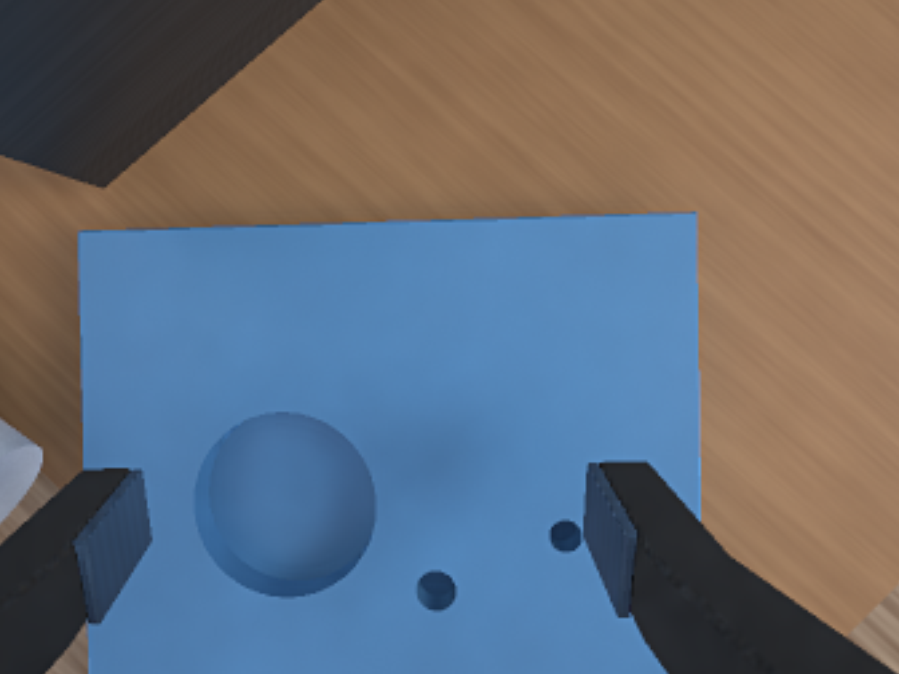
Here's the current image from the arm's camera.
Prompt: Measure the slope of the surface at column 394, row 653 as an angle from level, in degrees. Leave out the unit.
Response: 0

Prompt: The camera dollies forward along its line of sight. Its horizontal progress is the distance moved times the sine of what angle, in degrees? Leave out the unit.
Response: 3

